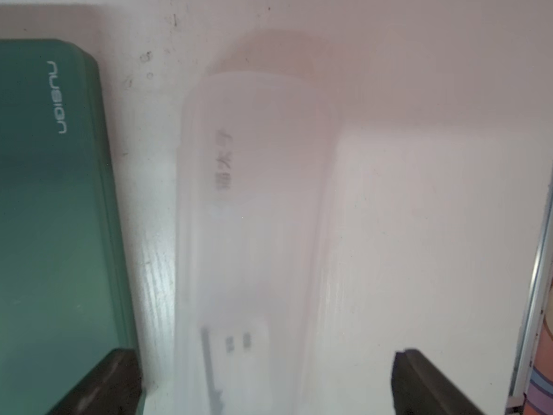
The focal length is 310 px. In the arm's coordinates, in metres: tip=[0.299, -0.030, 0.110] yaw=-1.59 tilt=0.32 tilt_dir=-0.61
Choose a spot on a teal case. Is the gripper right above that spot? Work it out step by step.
Teal case: at (1, 104)
Spot straight below the gripper: (245, 248)
Error right in the picture ≈ -0.102 m
Error up in the picture ≈ 0.073 m
Picture right, in the arm's axes = (cos(yaw), sin(yaw)) = (cos(-1.59), sin(-1.59)) = (-0.019, -1.000)
Picture up, in the arm's axes = (-sin(yaw), cos(yaw)) = (1.000, -0.019)
Move = error right * picture right + error up * picture up = -0.102 * (-0.019, -1.000) + 0.073 * (1.000, -0.019) = (0.075, 0.101) m
New position = tip + move = (0.299, -0.030) + (0.075, 0.101) = (0.374, 0.071) m
Distance to move = sqrt(0.075^2 + 0.101^2) = 0.126 m
Lined up (within 0.02 m)? 0.126 >= 0.02, so no
